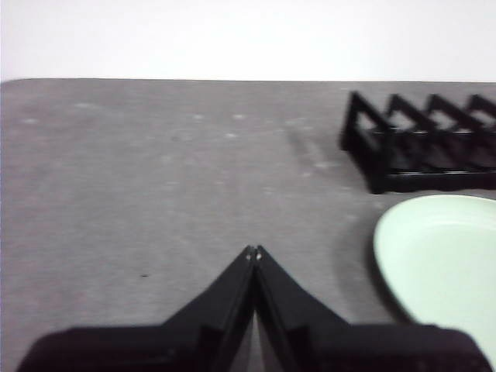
(1) Horizontal alignment with the green plate at pixel [446, 267] requires moving which way, left or right?
Solution: Right, I think.
(2) How far past the fingertips, in the pointing direction, is the green plate at pixel [446, 267]? Answer in centimeters.
Solution: 13.5 cm.
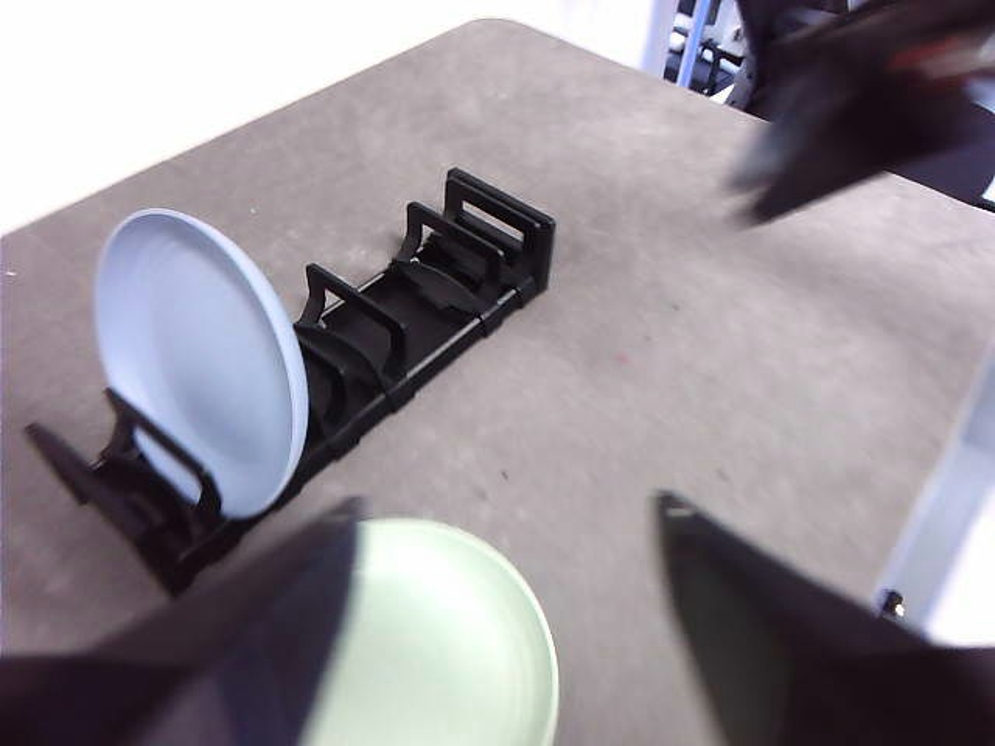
(3) Horizontal alignment with the blue plate at pixel [195, 348] requires moving which way, left or right?
Solution: Left, I think.
(4) How far past the fingertips, in the pointing direction, is the green plate at pixel [442, 655]? Answer in centimeters.
Solution: 23.0 cm.
